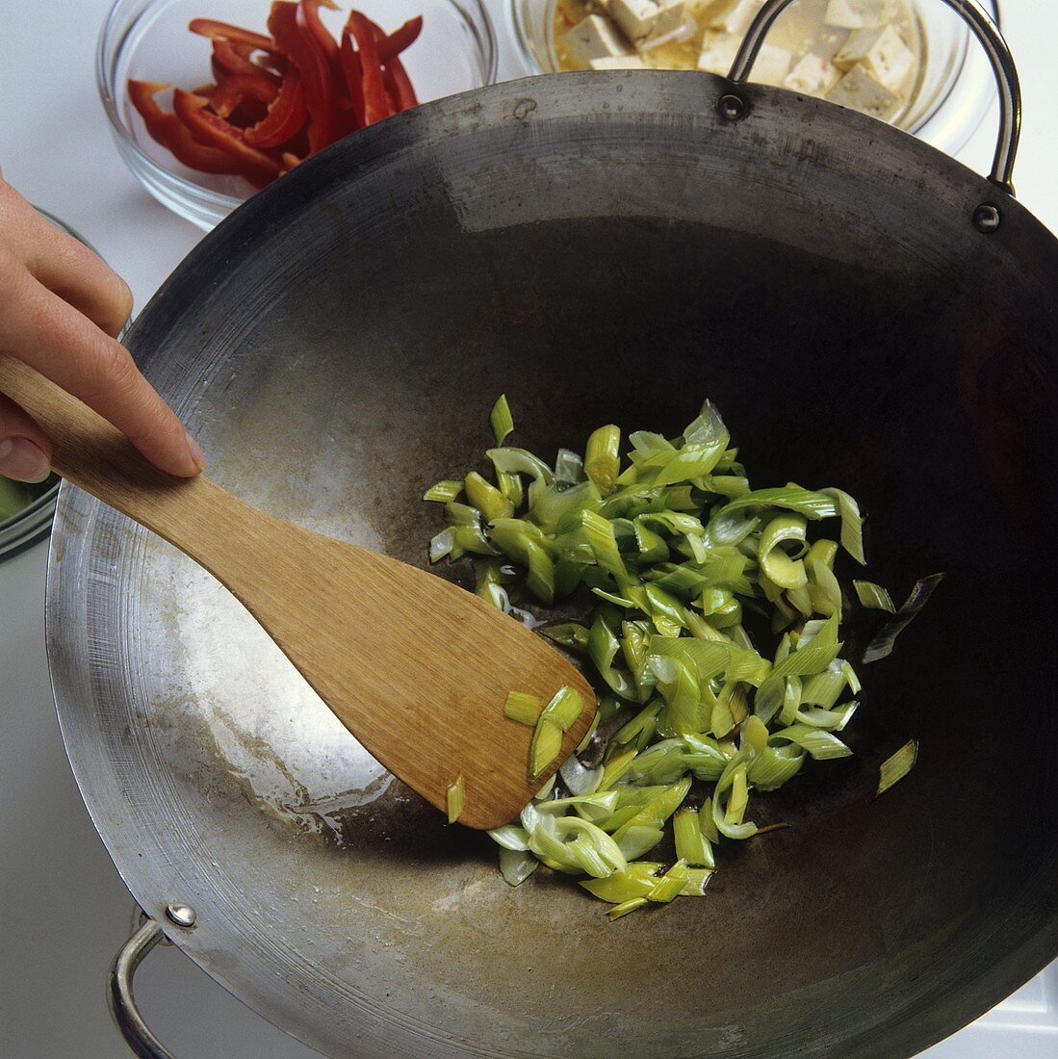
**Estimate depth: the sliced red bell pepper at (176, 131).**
Around 0.538 m

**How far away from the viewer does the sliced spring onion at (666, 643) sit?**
Around 0.479 m

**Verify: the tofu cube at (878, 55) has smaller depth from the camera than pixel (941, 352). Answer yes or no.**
No

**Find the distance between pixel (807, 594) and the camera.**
Around 0.492 m

